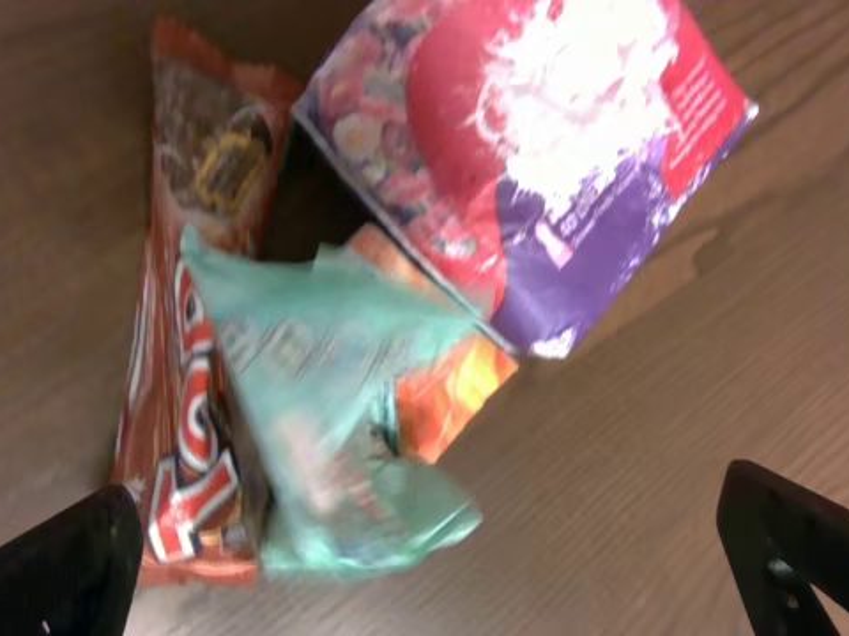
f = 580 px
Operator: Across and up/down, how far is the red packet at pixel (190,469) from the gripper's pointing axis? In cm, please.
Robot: The sideways and vertical offset from the gripper's axis to the red packet at pixel (190,469) is 6.3 centimetres to the left and 3.4 centimetres down.
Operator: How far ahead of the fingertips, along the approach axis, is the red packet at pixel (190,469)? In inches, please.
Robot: About 2.2 inches.
